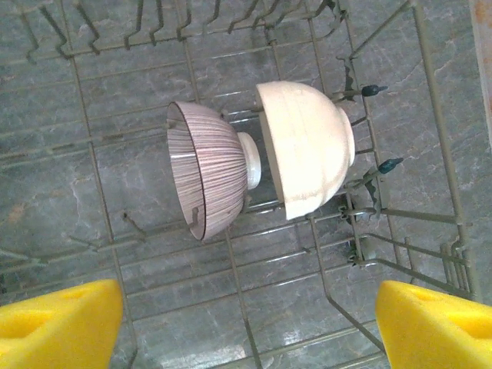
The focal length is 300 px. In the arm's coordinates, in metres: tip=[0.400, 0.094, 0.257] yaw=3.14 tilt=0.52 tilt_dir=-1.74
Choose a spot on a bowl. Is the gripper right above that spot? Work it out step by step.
Bowl: pixel (308, 136)
Spot straight below the gripper: (229, 227)
Offset right in the image ≈ 0.050 m
Offset up in the image ≈ 0.073 m
Image right, in the arm's axes = (cos(yaw), sin(yaw)) = (cos(3.14), sin(3.14)) = (-1.000, 0.002)
Image up, in the arm's axes = (-sin(yaw), cos(yaw)) = (-0.002, -1.000)
Move = offset right × image right + offset up × image up = 0.050 × (-1.000, 0.002) + 0.073 × (-0.002, -1.000) = (-0.050, -0.073) m
Goal = tip + move = (0.400, 0.094) + (-0.050, -0.073) = (0.350, 0.021) m
Length of the move = √((-0.050)² + (-0.073)²) = 0.088 m
Lined up (within 0.02 m)? 0.088 ≥ 0.02, so no
